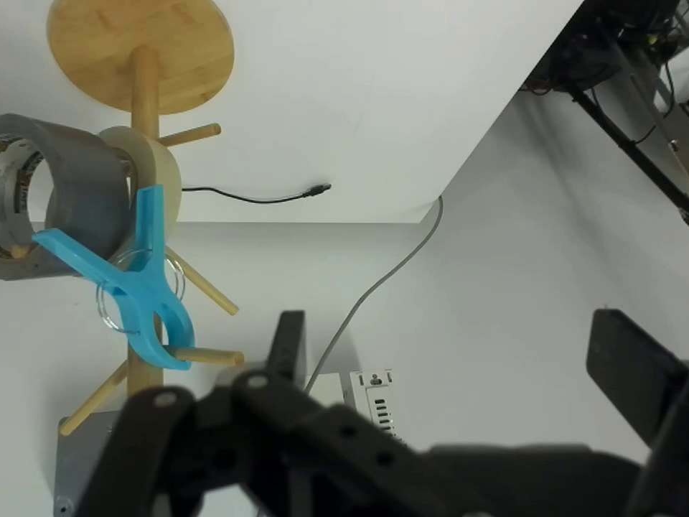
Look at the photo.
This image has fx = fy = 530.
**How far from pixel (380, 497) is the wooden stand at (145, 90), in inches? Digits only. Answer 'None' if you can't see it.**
18.3

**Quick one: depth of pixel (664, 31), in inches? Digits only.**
45.1

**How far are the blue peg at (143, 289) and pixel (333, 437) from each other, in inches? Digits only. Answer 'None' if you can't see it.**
10.4

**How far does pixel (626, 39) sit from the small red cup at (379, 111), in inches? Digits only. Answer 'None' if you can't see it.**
None

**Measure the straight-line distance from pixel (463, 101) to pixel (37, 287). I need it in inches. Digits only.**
23.9

